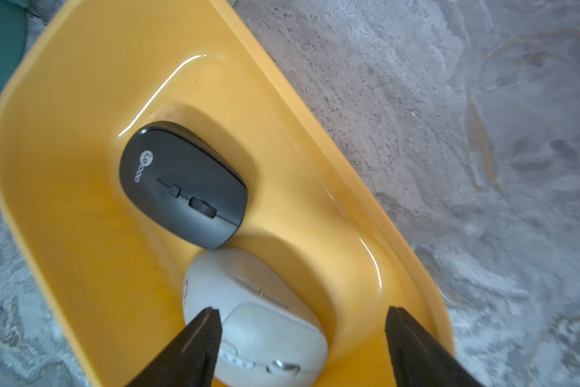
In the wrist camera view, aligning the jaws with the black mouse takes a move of 79 mm left and 26 mm up.
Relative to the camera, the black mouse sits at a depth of 144 mm.
